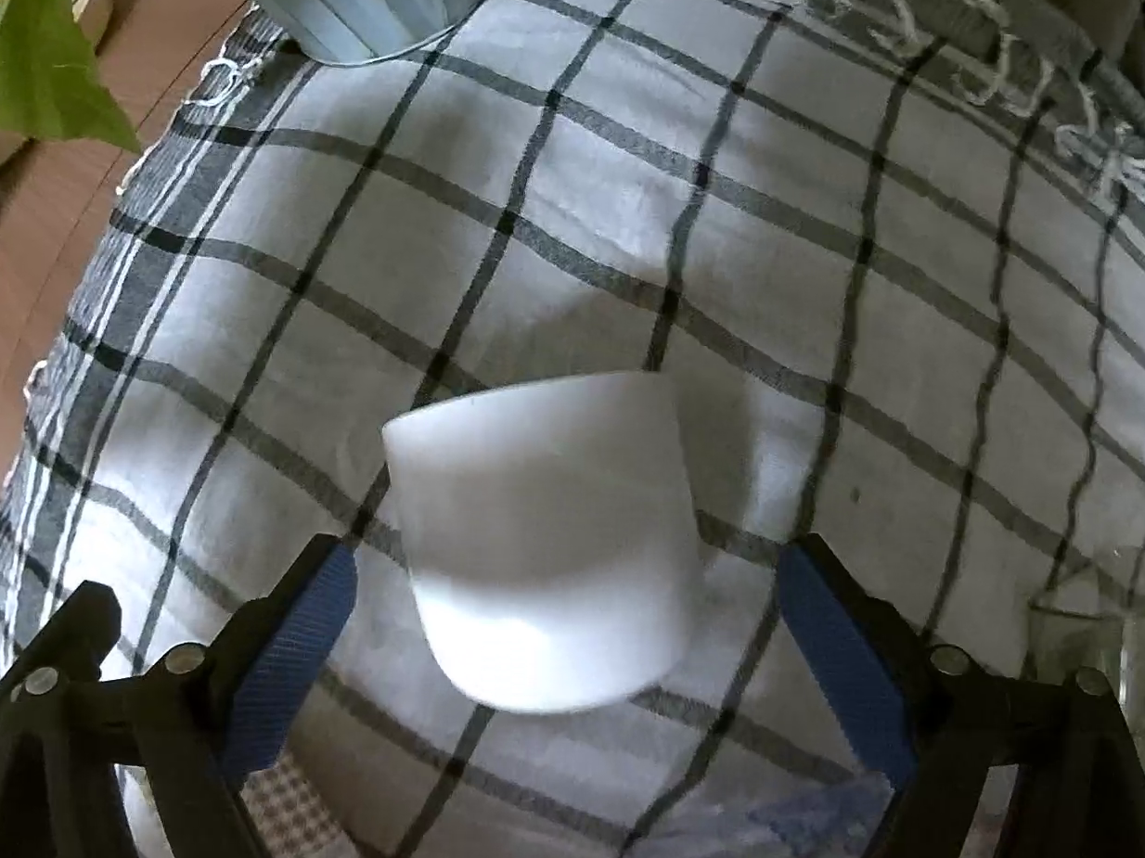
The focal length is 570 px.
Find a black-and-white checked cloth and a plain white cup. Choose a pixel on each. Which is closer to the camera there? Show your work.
Black-and-white checked cloth: at (933, 337), depth ≈ 16.4 cm
Plain white cup: at (542, 500), depth ≈ 10.0 cm
Comparison: 10.0 < 16.4
Closer: plain white cup
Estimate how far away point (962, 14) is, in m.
0.16
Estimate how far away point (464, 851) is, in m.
0.14
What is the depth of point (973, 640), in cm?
14.0
